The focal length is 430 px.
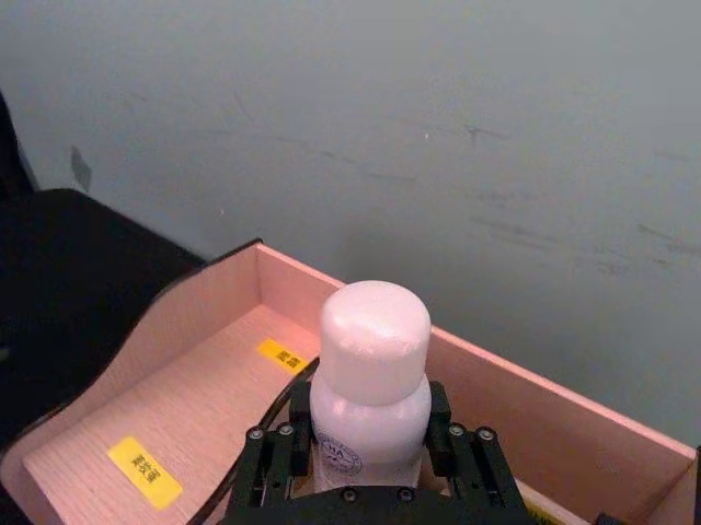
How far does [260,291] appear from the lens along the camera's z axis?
1.088ft

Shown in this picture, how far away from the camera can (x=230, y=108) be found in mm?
399

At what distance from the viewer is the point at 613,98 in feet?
0.726

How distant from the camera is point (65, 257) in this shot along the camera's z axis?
0.540 meters

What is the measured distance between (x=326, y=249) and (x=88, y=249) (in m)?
0.350

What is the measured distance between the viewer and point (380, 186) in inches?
13.24

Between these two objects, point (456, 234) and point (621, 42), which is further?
point (456, 234)

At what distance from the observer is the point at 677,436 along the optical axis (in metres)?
0.281

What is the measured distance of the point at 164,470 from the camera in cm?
22.1

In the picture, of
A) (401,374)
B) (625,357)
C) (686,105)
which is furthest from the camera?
(625,357)

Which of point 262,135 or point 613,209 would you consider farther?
point 262,135

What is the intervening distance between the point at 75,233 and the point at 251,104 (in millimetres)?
370

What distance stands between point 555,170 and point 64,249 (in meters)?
0.576

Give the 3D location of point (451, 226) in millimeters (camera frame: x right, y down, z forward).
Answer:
(76, -26, 314)

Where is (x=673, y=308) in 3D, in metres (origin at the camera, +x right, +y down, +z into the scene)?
(0.189, 0.027, 0.249)

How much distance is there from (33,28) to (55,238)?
0.273 m

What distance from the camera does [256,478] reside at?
0.122m
